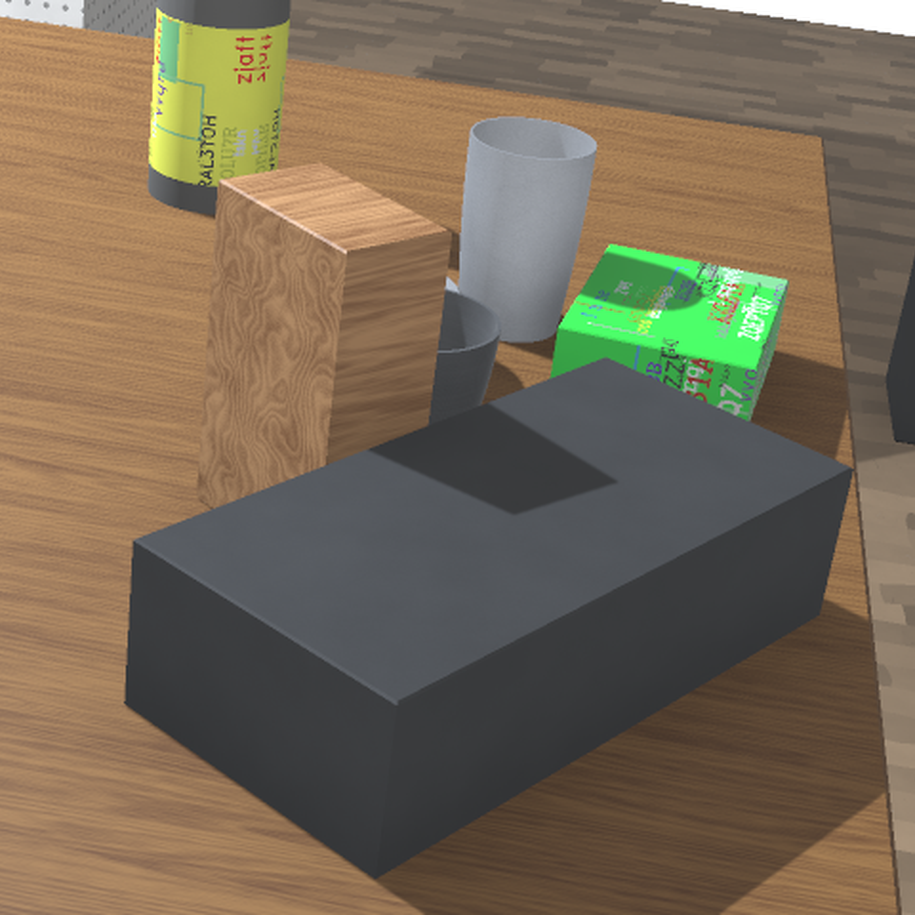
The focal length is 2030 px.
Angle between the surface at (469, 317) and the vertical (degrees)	4
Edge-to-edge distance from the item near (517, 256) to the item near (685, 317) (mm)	10
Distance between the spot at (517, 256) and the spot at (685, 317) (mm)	79
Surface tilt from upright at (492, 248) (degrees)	3
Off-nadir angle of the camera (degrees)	63
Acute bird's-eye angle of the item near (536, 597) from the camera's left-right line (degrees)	48
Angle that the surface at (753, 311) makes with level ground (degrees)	0
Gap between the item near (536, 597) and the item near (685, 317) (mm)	77
